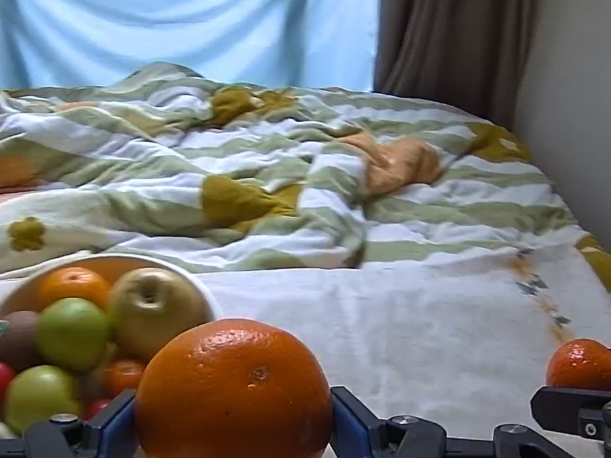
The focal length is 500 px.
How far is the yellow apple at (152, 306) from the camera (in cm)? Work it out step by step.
Real size ≈ 6.8 cm
Edges: (112, 332), (191, 281)
Size in the image = √((191 − 112)² + (332 − 281)²) = 94 px
Depth = focal length × real size ÷ size in the image = 500 × 6.8 ÷ 94 = 36.2 cm
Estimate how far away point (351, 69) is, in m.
1.478
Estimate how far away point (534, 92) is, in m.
1.126
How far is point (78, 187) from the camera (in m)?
0.906
